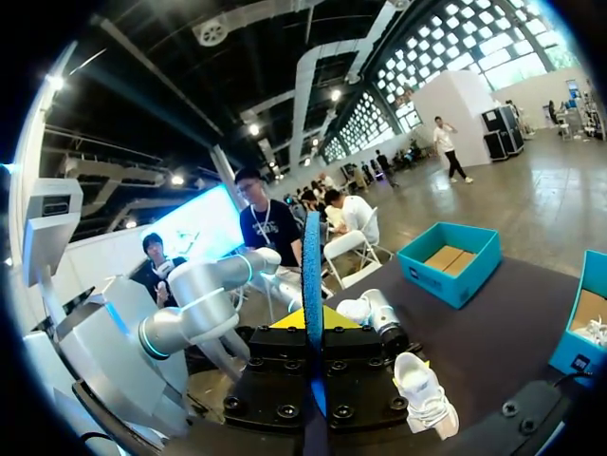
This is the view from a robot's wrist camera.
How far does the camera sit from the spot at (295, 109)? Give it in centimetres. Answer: 550 cm
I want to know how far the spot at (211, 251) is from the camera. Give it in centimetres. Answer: 173 cm
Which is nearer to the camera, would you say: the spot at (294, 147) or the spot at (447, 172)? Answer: The spot at (447, 172)
